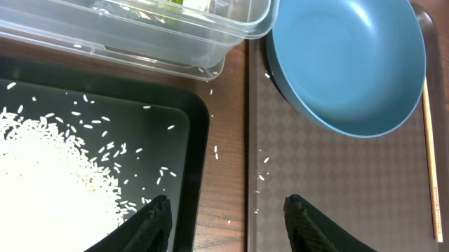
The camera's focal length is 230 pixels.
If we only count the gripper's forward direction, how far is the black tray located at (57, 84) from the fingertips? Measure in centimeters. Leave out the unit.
11.5
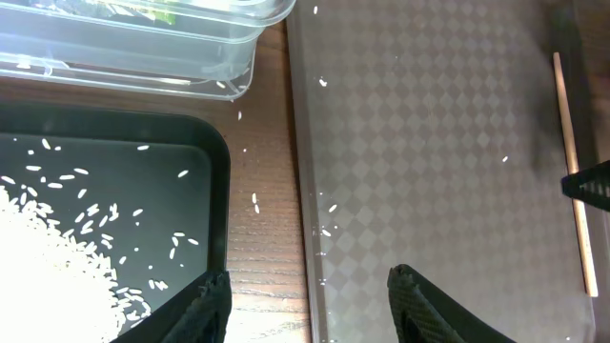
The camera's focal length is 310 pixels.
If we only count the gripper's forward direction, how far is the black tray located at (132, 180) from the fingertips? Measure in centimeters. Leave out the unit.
9.9
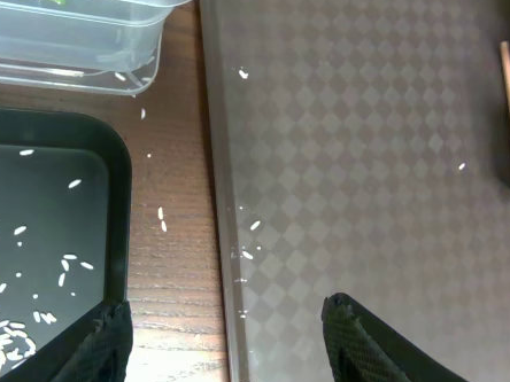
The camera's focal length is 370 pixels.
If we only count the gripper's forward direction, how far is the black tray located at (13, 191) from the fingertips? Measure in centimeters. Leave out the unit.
10.0
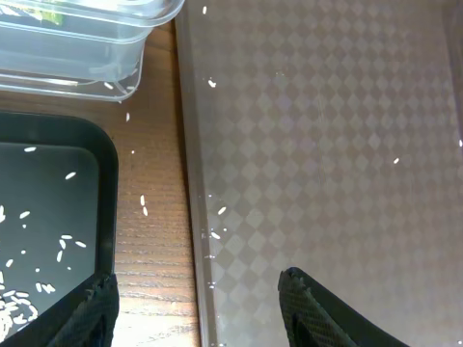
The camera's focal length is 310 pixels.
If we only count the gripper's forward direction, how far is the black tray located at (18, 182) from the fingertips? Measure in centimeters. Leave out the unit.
9.9
